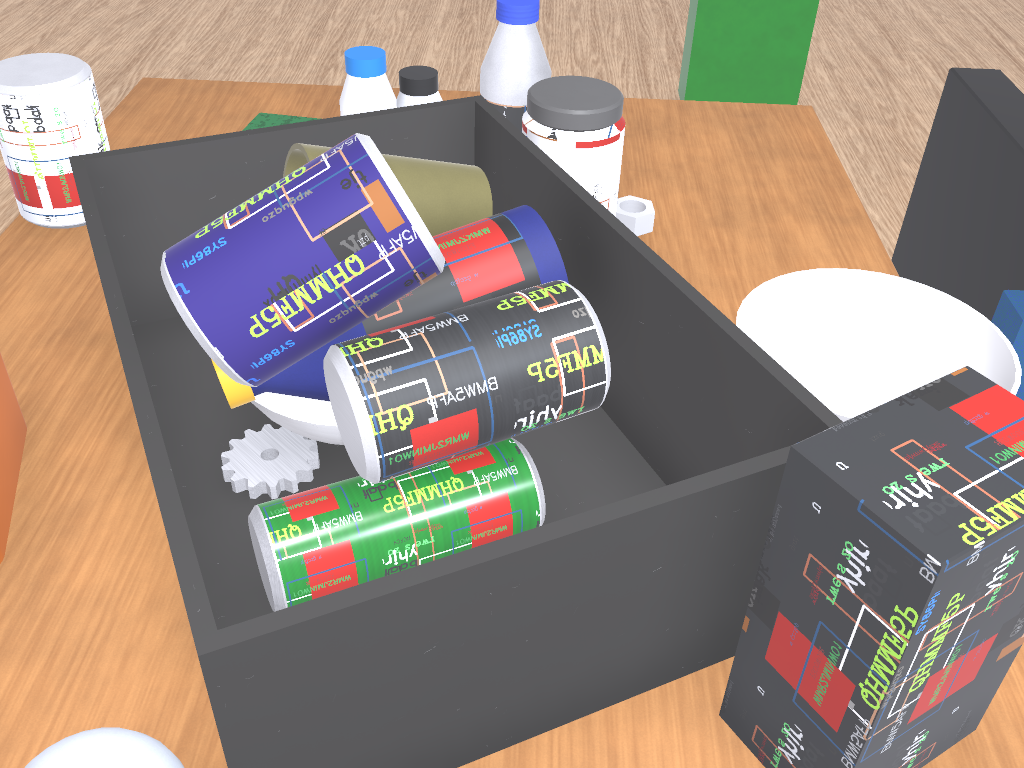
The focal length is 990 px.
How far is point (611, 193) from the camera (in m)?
0.703
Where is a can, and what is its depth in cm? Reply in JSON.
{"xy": [466, 378], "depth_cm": 43.4}
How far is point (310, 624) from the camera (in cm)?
31.8
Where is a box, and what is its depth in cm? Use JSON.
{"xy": [887, 584], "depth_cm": 31.5}
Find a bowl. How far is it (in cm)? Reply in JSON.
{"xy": [871, 336], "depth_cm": 64.2}
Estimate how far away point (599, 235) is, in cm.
54.1
